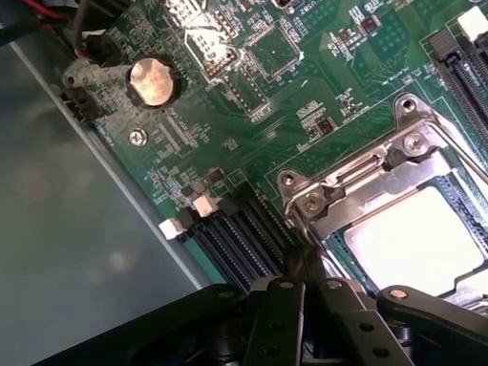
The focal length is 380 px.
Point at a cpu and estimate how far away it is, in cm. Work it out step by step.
Location: (426, 242)
Endpoints: (371, 279), (459, 217)
Size in pixels = √((459 − 371)² + (279 − 217)²) = 108 px
Real size ≈ 4.3 cm
Depth = focal length × real size / size in pixels = 380 × 4.3 / 108 = 15.1 cm
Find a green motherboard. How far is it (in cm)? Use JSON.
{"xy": [255, 51], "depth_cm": 14.9}
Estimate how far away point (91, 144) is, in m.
0.172
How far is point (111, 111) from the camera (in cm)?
17.2
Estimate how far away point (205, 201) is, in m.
0.151
